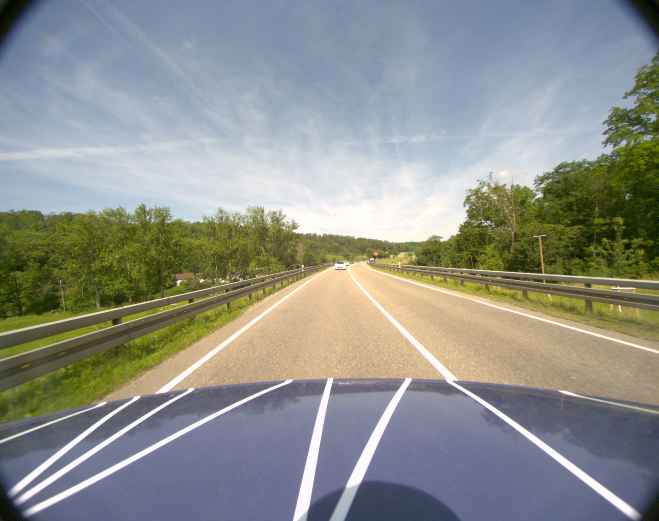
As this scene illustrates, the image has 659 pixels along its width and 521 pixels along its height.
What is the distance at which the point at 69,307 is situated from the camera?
181 feet

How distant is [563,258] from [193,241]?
66.8 meters

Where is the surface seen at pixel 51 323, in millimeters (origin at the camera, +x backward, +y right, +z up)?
(-44629, -53831, -11591)

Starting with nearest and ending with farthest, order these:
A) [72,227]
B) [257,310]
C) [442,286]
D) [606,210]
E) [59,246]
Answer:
[257,310] → [442,286] → [606,210] → [59,246] → [72,227]

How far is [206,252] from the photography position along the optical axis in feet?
175

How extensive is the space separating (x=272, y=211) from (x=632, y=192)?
6320cm

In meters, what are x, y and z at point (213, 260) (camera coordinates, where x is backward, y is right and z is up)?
(-58.06, -29.31, 0.64)

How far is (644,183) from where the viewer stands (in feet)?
102

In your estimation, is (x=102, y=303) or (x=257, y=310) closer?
(x=257, y=310)

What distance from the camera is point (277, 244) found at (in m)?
63.0

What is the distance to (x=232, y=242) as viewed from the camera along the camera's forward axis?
56091 millimetres

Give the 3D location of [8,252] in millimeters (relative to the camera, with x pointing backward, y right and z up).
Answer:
(-51318, -71529, 2247)

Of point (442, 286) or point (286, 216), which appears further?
point (286, 216)

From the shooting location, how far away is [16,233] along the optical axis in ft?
178

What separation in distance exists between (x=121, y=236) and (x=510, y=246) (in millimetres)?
80530

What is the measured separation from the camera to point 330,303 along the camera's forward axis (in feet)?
29.6

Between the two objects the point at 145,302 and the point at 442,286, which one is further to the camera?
the point at 145,302

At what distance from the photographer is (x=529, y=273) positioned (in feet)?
102

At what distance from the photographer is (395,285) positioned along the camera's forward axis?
48.0 ft

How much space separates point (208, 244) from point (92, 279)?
29.5m

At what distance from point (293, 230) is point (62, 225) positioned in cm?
5033

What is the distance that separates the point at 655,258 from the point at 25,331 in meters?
83.6

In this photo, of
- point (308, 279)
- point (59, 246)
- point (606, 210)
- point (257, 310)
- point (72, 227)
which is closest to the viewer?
point (257, 310)
